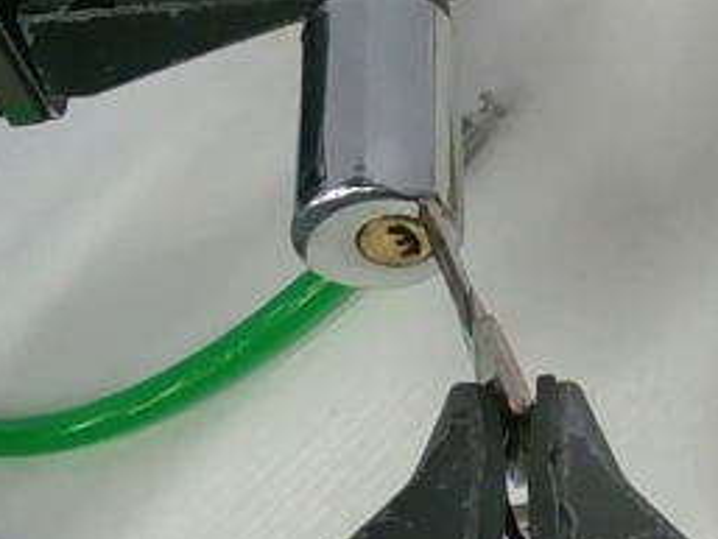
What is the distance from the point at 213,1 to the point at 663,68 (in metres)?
0.15

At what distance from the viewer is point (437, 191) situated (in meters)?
0.17

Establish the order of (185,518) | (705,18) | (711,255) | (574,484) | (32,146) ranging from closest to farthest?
(574,484) < (711,255) < (705,18) < (185,518) < (32,146)

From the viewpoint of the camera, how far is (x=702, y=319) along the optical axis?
28.1 cm

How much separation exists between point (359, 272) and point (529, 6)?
0.20 metres

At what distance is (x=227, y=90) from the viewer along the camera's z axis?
412 mm

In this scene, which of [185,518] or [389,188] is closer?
[389,188]

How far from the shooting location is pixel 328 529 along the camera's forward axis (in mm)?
313

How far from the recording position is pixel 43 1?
220mm

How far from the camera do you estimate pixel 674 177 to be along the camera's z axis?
303 mm

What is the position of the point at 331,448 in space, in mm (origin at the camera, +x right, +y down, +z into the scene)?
(-6, 47, 324)

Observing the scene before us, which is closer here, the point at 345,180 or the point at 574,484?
the point at 574,484

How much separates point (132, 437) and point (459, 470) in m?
0.27

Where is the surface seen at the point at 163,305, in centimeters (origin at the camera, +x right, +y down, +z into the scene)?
(-5.8, 1.1, 38.3)

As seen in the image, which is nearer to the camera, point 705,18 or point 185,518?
point 705,18

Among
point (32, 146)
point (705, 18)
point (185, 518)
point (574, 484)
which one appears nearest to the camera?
point (574, 484)

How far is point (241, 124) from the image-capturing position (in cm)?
40.1

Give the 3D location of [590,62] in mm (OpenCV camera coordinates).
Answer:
(66, -58, 335)

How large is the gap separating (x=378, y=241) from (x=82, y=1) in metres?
0.08

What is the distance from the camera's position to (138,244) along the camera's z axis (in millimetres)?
402

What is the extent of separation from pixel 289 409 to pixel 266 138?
3.80 inches

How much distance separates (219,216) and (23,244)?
85 mm

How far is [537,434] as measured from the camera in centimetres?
12.1
